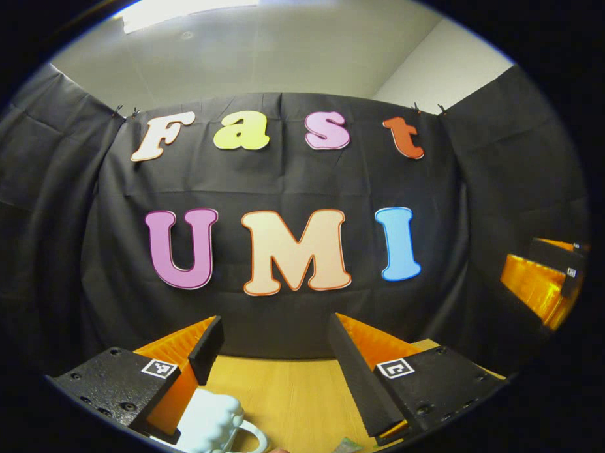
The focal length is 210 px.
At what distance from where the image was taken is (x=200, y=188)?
0.697m

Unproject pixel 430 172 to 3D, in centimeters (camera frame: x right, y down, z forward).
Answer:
(57.9, -26.9, 77.9)

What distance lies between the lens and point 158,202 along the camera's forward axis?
0.669m

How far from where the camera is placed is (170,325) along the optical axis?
617mm

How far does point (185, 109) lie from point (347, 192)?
3.113ft

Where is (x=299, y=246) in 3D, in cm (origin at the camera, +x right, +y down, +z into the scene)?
(-0.8, 7.4, 67.2)

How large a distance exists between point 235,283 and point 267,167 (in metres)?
0.486

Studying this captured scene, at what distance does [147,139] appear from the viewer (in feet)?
2.420

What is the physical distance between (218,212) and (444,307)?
95.5 cm

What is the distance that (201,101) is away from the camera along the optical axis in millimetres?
821

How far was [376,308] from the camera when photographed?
675 mm

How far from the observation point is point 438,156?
0.789 meters

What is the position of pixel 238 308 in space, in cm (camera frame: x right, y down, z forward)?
(-21.0, 31.8, 63.2)

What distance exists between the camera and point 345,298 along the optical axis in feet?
2.192

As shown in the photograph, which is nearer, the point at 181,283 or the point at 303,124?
the point at 181,283

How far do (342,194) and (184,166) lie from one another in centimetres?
63.9

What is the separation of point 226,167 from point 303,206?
0.343m

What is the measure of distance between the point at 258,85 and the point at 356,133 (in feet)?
7.703

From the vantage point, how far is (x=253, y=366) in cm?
60.2
